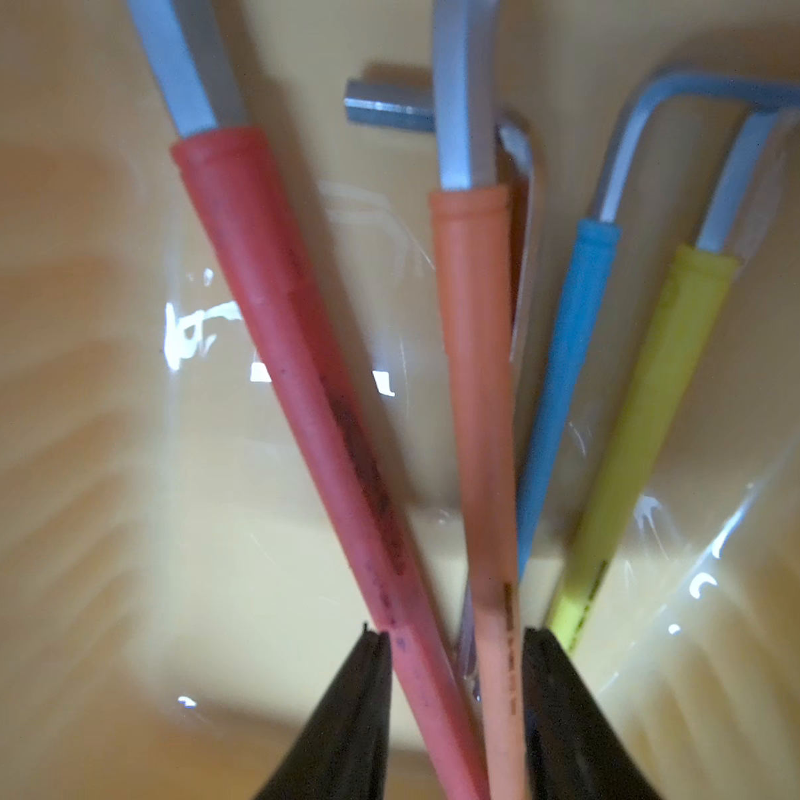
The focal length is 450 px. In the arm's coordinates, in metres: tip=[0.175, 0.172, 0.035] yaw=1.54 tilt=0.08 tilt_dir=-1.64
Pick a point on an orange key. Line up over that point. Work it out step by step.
Orange key: pixel (479, 417)
Spot straight below the gripper: (463, 634)
Error right in the picture ~ 0.002 m
Error up in the picture ~ 0.053 m
Picture right, in the arm's axes = (cos(yaw), sin(yaw)) = (cos(1.54), sin(1.54)) = (0.031, 1.000)
Picture up, in the arm's axes = (-sin(yaw), cos(yaw)) = (-1.000, 0.031)
Move = error right * picture right + error up * picture up = 0.002 * (0.031, 1.000) + 0.053 * (-1.000, 0.031) = (-0.053, 0.004) m
New position = tip + move = (0.175, 0.172) + (-0.053, 0.004) = (0.122, 0.176) m
Length of the move = sqrt((-0.053)**2 + 0.004**2) = 0.053 m
Lined up to begin with (within 0.02 m)? 0.053 >= 0.02, so no
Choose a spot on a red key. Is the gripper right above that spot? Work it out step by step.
Red key: pixel (314, 417)
Spot straight below the gripper: (463, 634)
Error right in the picture ~ -0.028 m
Error up in the picture ~ 0.048 m
Picture right, in the arm's axes = (cos(yaw), sin(yaw)) = (cos(1.54), sin(1.54)) = (0.031, 1.000)
Picture up, in the arm's axes = (-sin(yaw), cos(yaw)) = (-1.000, 0.031)
Move = error right * picture right + error up * picture up = -0.028 * (0.031, 1.000) + 0.048 * (-1.000, 0.031) = (-0.049, -0.027) m
New position = tip + move = (0.175, 0.172) + (-0.049, -0.027) = (0.126, 0.145) m
Length of the move = sqrt((-0.049)**2 + (-0.027)**2) = 0.056 m
Lined up (within 0.02 m)? 0.056 >= 0.02, so no
